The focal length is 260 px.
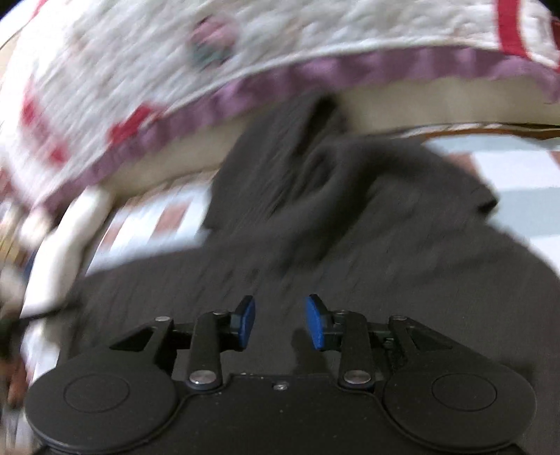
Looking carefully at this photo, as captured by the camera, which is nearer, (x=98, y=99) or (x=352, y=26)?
(x=352, y=26)

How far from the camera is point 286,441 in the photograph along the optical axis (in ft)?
0.131

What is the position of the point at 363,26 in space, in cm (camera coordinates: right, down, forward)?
(8.8, -23.0, 19.5)

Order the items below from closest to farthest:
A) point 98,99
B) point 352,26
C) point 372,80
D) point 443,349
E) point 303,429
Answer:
point 303,429
point 443,349
point 352,26
point 372,80
point 98,99

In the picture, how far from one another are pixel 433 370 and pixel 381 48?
297mm

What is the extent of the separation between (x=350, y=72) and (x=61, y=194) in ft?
2.666

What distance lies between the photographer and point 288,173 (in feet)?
0.864

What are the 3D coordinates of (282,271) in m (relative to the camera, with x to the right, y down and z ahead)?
(0.002, 0.024, 0.222)

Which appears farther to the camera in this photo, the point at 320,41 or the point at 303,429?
the point at 320,41

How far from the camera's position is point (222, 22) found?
21.8cm

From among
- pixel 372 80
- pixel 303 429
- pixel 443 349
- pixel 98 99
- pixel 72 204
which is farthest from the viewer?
pixel 72 204

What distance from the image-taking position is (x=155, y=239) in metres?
0.379

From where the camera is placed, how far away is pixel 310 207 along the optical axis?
0.651ft

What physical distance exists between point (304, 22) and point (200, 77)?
6.05 inches

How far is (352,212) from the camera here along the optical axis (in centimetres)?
20.2

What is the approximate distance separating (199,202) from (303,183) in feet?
0.639

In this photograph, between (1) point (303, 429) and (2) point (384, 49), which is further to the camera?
(2) point (384, 49)

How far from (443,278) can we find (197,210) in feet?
1.078

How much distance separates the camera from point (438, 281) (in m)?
0.174

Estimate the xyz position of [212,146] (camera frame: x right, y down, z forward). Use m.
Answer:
(-0.110, -0.155, 0.392)

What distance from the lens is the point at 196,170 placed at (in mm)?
446

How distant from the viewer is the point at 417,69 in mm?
216

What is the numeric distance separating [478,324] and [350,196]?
0.139 meters
